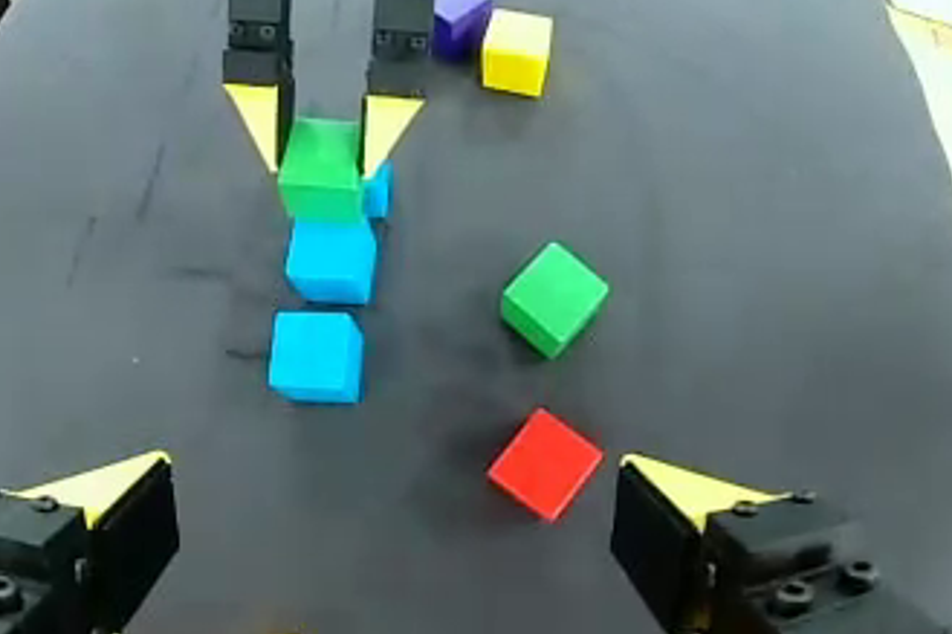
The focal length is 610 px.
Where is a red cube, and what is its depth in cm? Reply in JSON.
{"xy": [548, 461], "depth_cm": 20.1}
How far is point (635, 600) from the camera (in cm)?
19.7
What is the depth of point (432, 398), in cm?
24.5
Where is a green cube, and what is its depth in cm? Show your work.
Location: (554, 299)
Opposite edges: (520, 271), (583, 327)
Apparent span = √((583 - 520)² + (327 - 271)²) = 84 px
Physical span ≈ 3.2 cm
Depth = focal length × physical span / apparent span = 610 × 3.2 / 84 = 23.2 cm
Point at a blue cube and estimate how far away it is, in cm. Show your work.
Location: (316, 360)
Opposite edges: (270, 358), (360, 358)
Apparent span = 360 - 270 = 90 px
Physical span ≈ 3.5 cm
Depth = focal length × physical span / apparent span = 610 × 3.5 / 90 = 23.7 cm
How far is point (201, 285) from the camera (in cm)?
28.1
